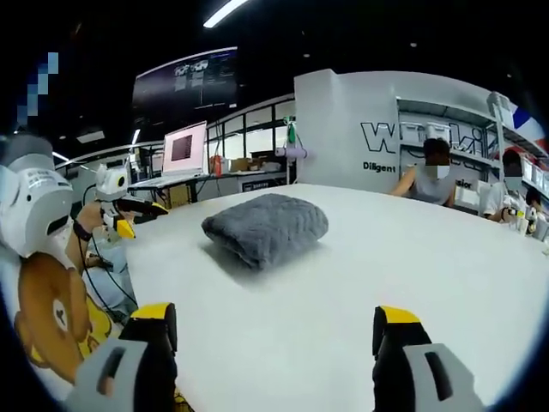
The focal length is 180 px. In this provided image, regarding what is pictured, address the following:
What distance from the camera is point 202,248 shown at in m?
0.372

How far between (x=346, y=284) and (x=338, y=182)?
2.868m

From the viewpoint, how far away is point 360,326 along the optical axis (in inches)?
6.52

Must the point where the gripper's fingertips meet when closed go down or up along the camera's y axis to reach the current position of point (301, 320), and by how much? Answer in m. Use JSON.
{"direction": "down", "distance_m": 0.062}

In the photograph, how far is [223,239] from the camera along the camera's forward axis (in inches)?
11.24

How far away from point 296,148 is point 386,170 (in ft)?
4.907

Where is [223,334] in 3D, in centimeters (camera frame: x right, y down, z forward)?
(-6.0, 12.8, 16.6)

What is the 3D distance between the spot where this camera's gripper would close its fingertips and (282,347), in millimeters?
79

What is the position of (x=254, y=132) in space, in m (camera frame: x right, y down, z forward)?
(-0.627, -2.413, 4.550)

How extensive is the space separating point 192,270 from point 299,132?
3225 mm

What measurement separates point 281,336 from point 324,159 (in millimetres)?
3053

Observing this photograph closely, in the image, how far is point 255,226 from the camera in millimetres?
285

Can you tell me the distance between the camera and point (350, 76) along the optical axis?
7.339 ft

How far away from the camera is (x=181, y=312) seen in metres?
0.190

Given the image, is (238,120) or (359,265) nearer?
(359,265)

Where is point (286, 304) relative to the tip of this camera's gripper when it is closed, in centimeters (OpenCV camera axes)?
(0.0, 5.4, 8.8)

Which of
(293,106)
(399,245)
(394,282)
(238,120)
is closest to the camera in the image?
(394,282)

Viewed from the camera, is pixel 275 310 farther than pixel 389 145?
No

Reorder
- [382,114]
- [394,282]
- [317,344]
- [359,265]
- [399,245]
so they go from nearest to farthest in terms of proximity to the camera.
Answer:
[317,344], [394,282], [359,265], [399,245], [382,114]

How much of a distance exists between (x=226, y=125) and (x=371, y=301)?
6.092 meters

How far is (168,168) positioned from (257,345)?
974 mm

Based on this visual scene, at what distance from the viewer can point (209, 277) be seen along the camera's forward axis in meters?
0.270

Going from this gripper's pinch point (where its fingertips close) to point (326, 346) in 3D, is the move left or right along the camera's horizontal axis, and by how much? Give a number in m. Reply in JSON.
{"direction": "right", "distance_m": 0.039}

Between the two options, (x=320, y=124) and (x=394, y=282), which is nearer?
(x=394, y=282)

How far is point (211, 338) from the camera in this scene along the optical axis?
0.158m

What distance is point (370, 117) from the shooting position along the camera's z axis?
2.333 meters

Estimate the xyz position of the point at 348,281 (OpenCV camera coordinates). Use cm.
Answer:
(10.9, 9.5, 24.9)
